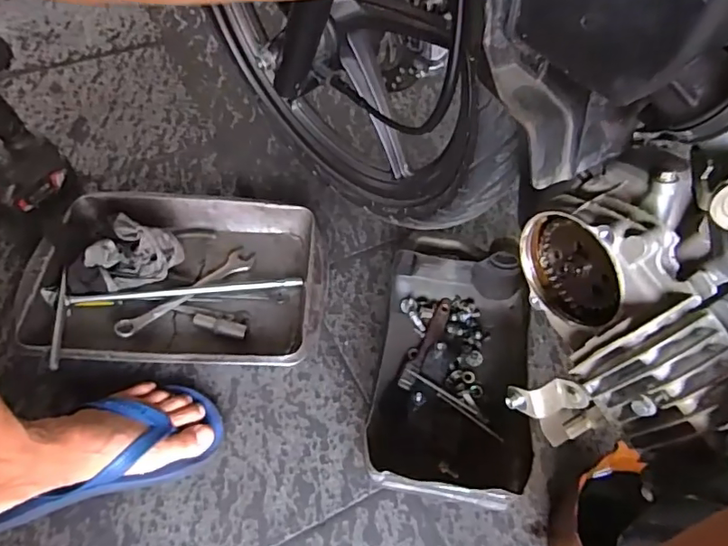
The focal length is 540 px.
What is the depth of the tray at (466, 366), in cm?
65.5
